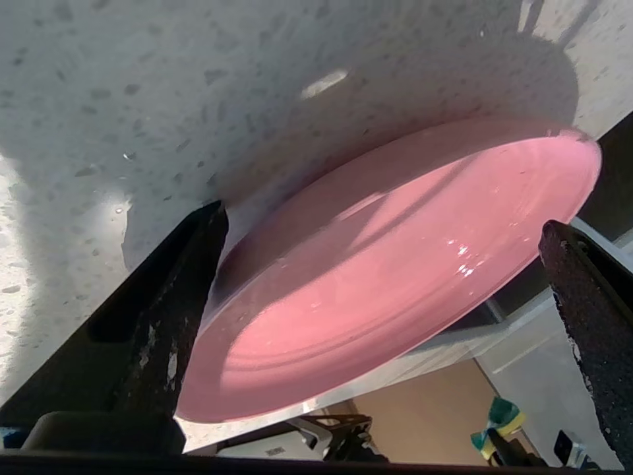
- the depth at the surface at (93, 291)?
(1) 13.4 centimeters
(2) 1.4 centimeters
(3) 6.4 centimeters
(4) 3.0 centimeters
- (1) 13.4 centimeters
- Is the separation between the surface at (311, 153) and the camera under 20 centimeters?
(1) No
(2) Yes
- (2) Yes
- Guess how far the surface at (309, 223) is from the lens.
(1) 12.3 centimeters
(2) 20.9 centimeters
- (1) 12.3 centimeters
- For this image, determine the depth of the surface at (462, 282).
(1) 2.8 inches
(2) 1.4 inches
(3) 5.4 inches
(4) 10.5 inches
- (4) 10.5 inches
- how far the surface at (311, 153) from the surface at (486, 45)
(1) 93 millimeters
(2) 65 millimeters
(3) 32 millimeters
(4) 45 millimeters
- (2) 65 millimeters
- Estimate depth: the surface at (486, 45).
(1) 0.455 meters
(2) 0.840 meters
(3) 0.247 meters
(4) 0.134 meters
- (4) 0.134 meters
